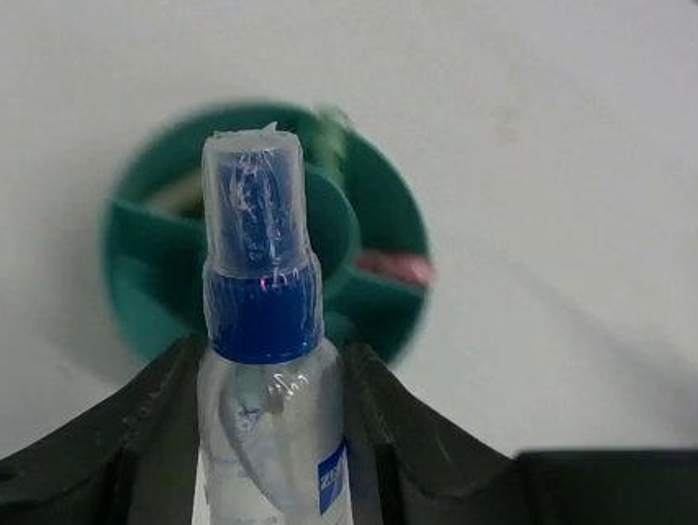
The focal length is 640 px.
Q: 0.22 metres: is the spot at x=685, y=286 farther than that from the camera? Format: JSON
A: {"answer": true}
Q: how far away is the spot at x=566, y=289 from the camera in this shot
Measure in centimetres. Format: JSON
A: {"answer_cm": 44.7}
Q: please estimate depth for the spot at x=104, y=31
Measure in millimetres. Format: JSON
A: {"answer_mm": 405}
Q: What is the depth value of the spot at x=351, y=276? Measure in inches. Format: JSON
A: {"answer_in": 11.8}
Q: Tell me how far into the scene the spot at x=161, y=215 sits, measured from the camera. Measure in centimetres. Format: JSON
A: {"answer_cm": 26.7}
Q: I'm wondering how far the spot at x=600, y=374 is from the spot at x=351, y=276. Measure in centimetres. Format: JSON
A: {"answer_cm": 22.2}
